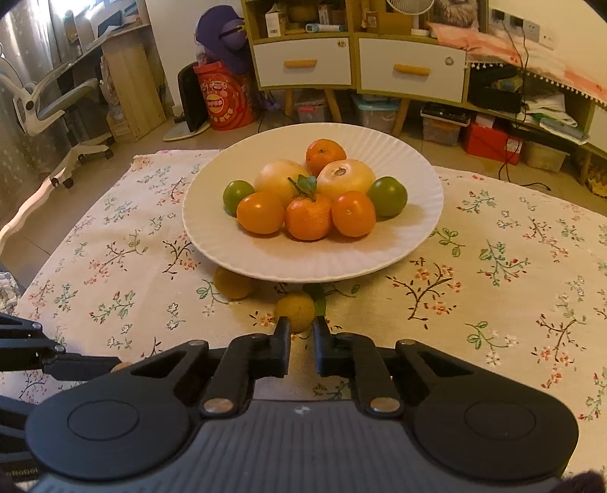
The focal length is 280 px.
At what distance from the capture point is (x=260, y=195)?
0.200m

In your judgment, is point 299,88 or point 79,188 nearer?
point 299,88

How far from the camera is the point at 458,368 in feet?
0.223

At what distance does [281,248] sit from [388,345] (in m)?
0.099

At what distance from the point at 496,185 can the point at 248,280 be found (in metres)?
0.275

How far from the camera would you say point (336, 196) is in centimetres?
20.9

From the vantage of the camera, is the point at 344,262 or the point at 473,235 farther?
the point at 473,235

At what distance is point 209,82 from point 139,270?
115.3cm

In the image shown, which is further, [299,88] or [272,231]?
[299,88]

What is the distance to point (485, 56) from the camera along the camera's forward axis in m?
0.573

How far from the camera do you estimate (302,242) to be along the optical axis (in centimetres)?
20.9

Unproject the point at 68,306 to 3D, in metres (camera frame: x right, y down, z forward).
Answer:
(-0.235, 0.049, 0.209)

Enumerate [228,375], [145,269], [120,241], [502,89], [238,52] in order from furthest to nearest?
[238,52], [502,89], [120,241], [145,269], [228,375]

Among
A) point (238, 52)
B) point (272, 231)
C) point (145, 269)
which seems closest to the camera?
point (272, 231)

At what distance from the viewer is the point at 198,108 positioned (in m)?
1.150

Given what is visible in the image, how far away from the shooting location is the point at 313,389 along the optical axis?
0.151 m

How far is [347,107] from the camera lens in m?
1.017

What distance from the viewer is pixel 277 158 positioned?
0.275 meters

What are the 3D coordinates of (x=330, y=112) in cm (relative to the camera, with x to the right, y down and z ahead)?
(11.9, -59.0, 103.8)

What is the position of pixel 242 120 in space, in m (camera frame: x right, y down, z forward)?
(-0.270, -0.635, 1.181)

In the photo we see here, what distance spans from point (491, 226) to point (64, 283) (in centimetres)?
43.4

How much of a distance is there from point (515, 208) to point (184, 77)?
129.6 centimetres

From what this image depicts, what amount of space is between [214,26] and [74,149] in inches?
47.22
